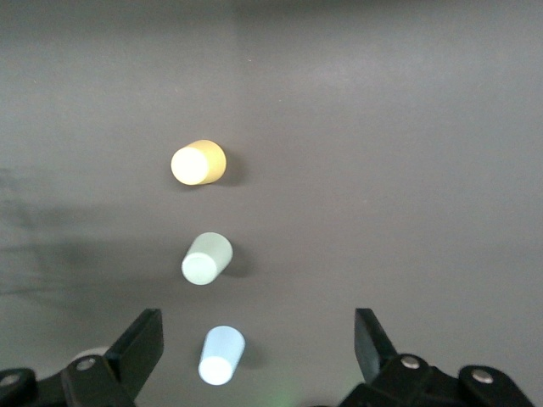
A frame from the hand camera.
How far away does the yellow cup at (198, 162) sit from the point where this was shot?
A) 49 cm
B) 25 cm
C) 13 cm
D) 97 cm
=> A
What distance separates pixel (142, 250) from the camera?
A) 62 cm
B) 33 cm
=> A
If I'm looking through this camera, how far away is pixel (2, 190)?
A) 33 cm
B) 60 cm
=> B
Distance of pixel (187, 153) relative to the yellow cup at (198, 162)? Use centimeters. Roughly is fine.
=> 2 cm.
